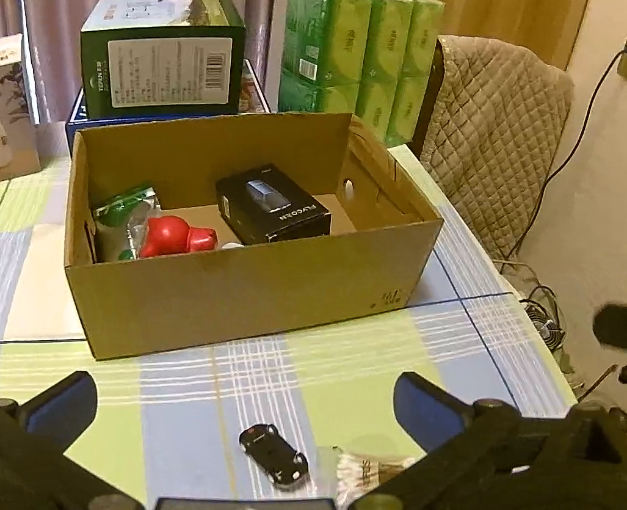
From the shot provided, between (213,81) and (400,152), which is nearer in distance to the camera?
(213,81)

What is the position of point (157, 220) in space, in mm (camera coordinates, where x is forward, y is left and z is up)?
(406, 145, 33)

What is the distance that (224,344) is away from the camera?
1.422ft

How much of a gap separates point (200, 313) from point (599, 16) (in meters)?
1.022

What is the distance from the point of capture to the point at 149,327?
0.377 metres

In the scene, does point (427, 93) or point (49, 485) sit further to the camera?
point (427, 93)

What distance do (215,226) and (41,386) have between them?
28.0 centimetres

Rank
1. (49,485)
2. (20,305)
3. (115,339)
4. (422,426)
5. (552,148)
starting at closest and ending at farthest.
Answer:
(49,485), (422,426), (115,339), (20,305), (552,148)

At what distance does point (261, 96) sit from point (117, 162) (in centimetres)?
25.0

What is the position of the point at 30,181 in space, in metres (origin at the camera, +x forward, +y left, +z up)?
(0.551, 0.397, 0.109)

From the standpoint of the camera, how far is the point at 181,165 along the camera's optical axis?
1.688ft

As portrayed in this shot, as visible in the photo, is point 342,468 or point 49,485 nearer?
point 49,485

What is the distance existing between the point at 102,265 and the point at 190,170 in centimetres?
24.0

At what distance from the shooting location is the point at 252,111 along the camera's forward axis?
0.597m

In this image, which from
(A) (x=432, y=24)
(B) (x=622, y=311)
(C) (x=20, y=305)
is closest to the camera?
(B) (x=622, y=311)

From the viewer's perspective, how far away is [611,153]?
828 mm

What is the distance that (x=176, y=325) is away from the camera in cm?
38.7

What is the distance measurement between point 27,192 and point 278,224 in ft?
1.200

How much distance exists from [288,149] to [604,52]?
0.790 m

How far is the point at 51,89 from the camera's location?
134.1 centimetres

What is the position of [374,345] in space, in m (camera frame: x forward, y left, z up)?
(0.465, -0.065, -0.093)

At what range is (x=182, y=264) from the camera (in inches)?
13.21

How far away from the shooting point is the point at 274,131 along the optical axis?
52.8 cm
